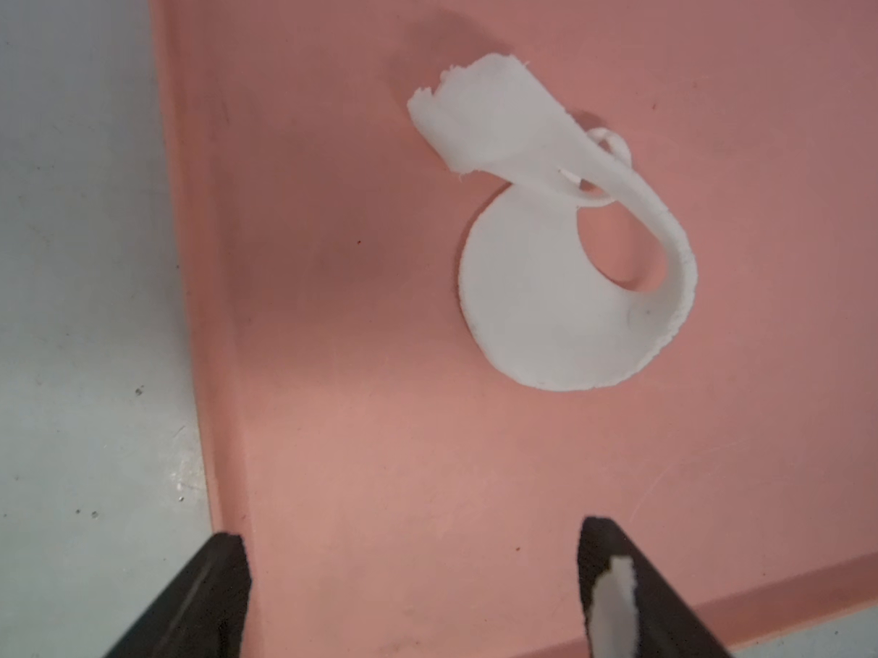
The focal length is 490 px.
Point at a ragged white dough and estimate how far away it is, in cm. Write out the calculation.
Location: (537, 294)
Endpoints: (441, 78), (637, 372)
Span in the image = sqrt((637 - 441)^2 + (372 - 78)^2) = 353 px
True span: about 10.8 cm
Distance = focal length * true span / span in the image = 490 * 10.8 / 353 = 15.0 cm
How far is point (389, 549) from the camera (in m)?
0.161
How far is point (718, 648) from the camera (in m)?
0.065
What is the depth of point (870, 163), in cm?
18.3
